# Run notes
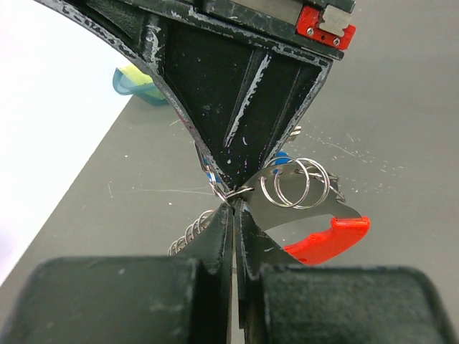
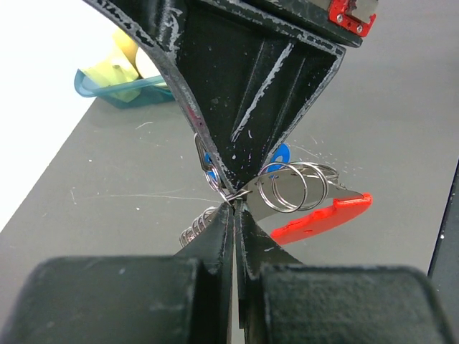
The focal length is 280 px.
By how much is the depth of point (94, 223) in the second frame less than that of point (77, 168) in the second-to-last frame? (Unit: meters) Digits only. 0.162
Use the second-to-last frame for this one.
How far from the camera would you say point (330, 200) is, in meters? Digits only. 0.137
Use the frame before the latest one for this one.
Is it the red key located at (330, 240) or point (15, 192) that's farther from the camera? point (15, 192)
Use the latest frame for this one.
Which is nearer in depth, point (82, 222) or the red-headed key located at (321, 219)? red-headed key located at (321, 219)
